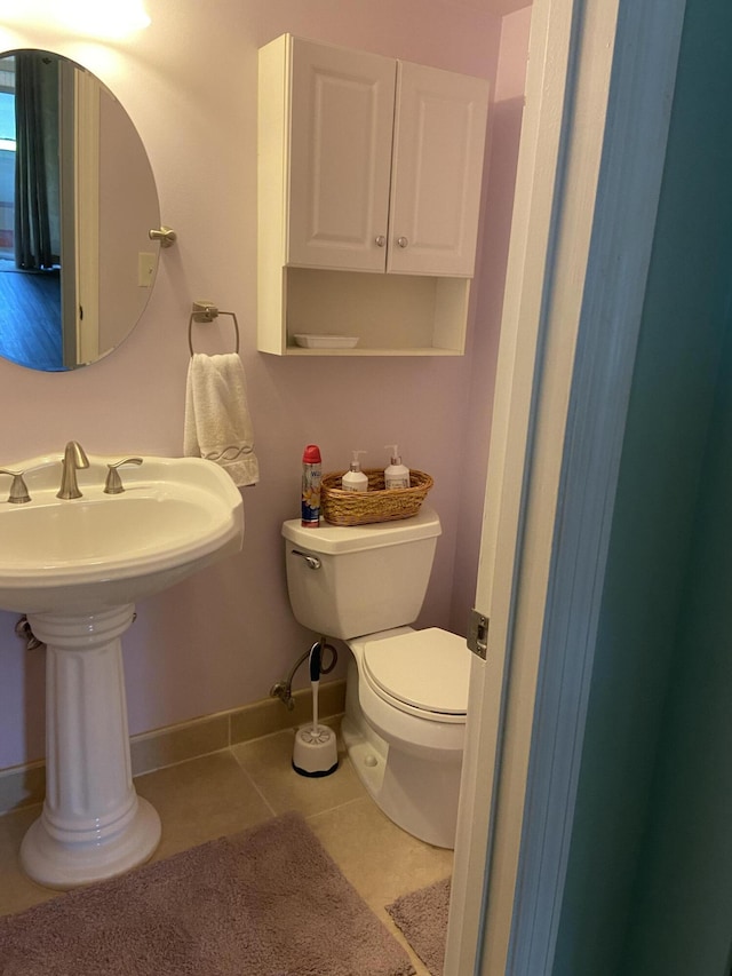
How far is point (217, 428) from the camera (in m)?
1.924
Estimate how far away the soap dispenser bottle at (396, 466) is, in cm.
220.7
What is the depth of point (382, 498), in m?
2.145
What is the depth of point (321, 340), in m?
2.055
